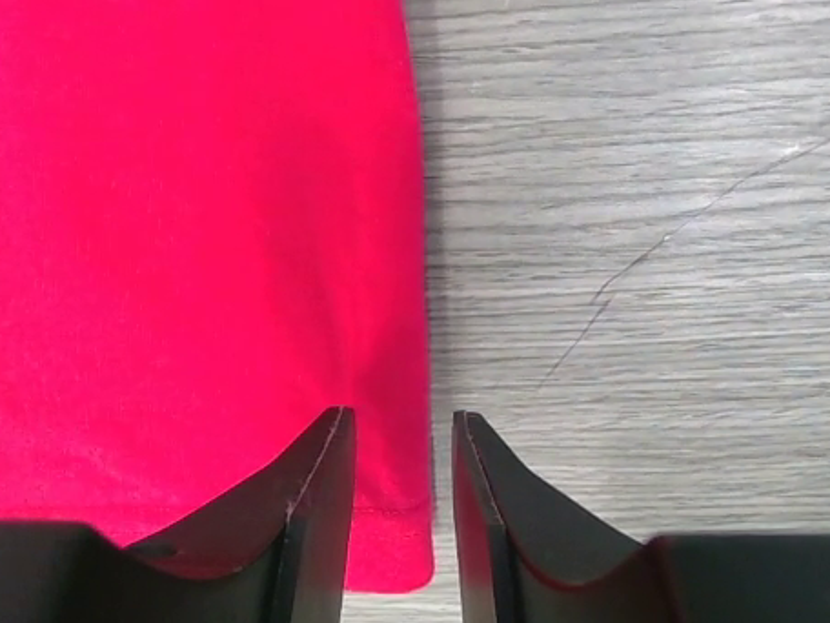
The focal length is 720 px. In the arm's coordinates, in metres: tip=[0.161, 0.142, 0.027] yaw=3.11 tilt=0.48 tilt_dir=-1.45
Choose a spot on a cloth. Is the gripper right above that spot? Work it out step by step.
Cloth: pixel (124, 146)
Going straight down, the gripper lands at: (403, 407)
Gap right in the image ~ -0.056 m
Gap up in the image ~ 0.055 m
Image right, in the arm's axes = (cos(yaw), sin(yaw)) = (cos(3.11), sin(3.11)) = (-1.000, 0.032)
Image up, in the arm's axes = (-sin(yaw), cos(yaw)) = (-0.032, -1.000)
Move = gap right * image right + gap up * image up = -0.056 * (-1.000, 0.032) + 0.055 * (-0.032, -1.000) = (0.054, -0.057) m
Target = tip + move = (0.161, 0.142) + (0.054, -0.057) = (0.215, 0.085) m
Distance to move = sqrt(0.054**2 + (-0.057)**2) = 0.079 m
Lined up (within 0.02 m)? 0.079 >= 0.02, so no
